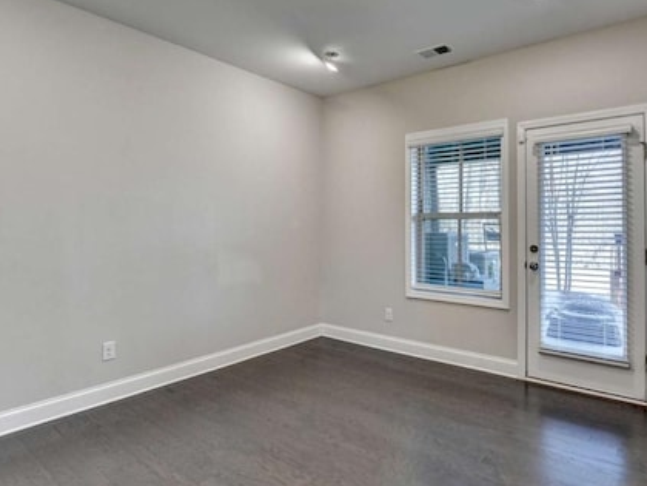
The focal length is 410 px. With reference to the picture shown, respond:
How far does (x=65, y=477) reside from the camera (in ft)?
7.65

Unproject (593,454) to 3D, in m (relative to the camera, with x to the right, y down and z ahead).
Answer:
(1.51, 1.17, 2.16)

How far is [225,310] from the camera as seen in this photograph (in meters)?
3.96

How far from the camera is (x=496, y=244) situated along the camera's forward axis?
343 centimetres

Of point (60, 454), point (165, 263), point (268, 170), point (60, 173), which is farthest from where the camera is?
point (268, 170)

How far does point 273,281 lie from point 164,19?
8.05 feet

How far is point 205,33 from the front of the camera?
3.30 m

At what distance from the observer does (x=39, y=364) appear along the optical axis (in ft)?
9.80

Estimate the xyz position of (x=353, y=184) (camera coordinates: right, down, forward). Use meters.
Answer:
(0.36, -0.65, 4.51)

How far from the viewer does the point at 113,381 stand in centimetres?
331

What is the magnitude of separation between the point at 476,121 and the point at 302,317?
2.72 metres

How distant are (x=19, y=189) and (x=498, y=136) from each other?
347 cm

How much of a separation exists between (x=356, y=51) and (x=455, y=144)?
120 centimetres

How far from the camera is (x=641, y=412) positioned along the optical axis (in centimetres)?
258

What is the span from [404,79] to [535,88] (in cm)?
133

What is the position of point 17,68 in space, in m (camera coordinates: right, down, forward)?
(-1.88, -1.10, 2.84)

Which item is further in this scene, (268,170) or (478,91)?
(268,170)

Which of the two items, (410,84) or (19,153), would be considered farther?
(410,84)

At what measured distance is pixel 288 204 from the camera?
448 centimetres

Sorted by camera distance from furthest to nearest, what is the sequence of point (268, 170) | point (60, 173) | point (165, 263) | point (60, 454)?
point (268, 170) > point (165, 263) > point (60, 173) > point (60, 454)

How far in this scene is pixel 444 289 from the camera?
3.81m

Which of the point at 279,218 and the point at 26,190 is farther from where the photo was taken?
the point at 279,218

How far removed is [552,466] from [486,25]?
2906mm
